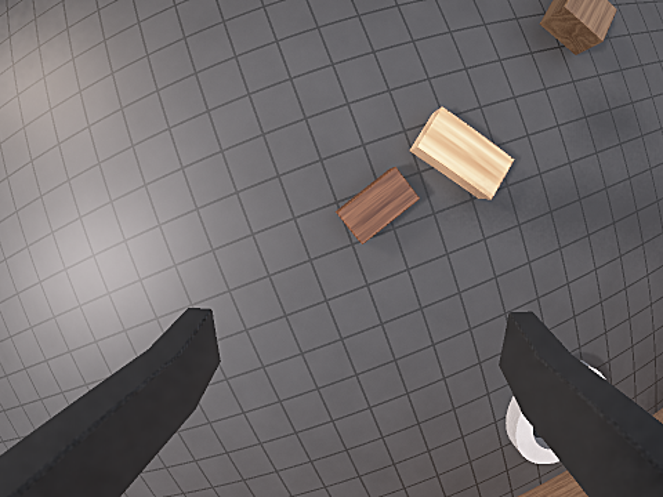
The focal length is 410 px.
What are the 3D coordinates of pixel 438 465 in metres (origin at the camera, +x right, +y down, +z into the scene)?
(0.105, 0.217, 0.359)

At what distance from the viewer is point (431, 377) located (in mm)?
346

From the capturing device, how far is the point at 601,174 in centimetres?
33.0

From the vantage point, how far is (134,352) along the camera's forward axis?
13.10 inches

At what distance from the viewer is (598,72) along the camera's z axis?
317mm

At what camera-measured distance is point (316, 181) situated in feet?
1.055

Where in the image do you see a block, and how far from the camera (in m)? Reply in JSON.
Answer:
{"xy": [377, 205], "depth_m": 0.298}

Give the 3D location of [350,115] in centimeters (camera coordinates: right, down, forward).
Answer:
(1.4, -10.7, 31.6)

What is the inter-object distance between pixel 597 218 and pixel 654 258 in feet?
0.324

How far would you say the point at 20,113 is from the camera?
0.987 ft

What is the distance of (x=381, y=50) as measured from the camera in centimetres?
31.0

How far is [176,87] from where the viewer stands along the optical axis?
30.7cm

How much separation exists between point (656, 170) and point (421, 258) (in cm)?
28.4

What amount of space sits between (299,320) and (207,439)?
0.151 metres

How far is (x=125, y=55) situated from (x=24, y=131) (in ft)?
0.411
